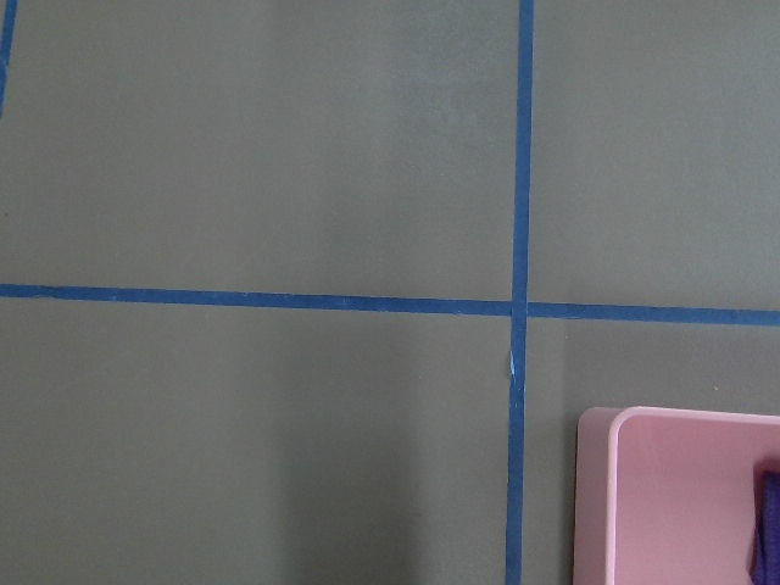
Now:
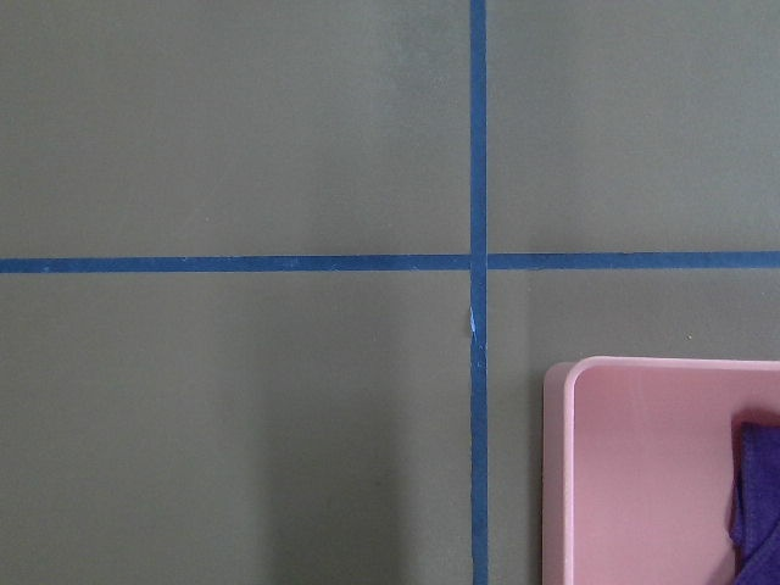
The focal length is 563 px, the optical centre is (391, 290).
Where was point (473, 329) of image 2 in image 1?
[512, 372]
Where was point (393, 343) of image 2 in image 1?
[436, 381]
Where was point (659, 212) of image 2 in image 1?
[689, 271]
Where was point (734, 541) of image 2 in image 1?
[755, 583]
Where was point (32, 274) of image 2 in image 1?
[100, 302]
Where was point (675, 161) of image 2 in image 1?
[705, 224]
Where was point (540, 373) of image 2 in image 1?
[575, 416]
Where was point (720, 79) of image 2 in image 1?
[747, 151]
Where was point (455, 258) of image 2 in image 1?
[497, 305]
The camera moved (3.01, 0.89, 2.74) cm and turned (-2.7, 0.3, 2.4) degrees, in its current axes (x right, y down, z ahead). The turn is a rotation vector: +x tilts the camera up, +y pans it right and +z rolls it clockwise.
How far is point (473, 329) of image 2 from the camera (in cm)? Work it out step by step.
Same point in image 1: (512, 372)
Lens distortion: small
Corrected for the turn = (512, 372) rotated by (2.7, -0.3, -2.4) degrees = (511, 340)
Disparity in x = 511 − 473 = 38 px
Pixels from centre = 511 − 391 = 120 px
Depth = (focal length × move right − pixels from centre × move ahead) / disparity = (563 × 3.01 − 120 × 2.74) / 38 = (1694.63 − 328.8) / 38 = 1365.83 / 38 = 35.9 cm
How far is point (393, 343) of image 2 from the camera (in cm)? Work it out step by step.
Same point in image 1: (436, 381)
Lens distortion: small
Corrected for the turn = (436, 381) rotated by (2.7, -0.3, -2.4) degrees = (436, 352)
Disparity in x = 436 − 393 = 43 px
Pixels from centre = 436 − 391 = 45 px
Depth = (focal length × move right − pixels from centre × move ahead) / disparity = (563 × 3.01 − 45 × 2.74) / 43 = (1694.63 − 123.3) / 43 = 1571.33 / 43 = 36.5 cm
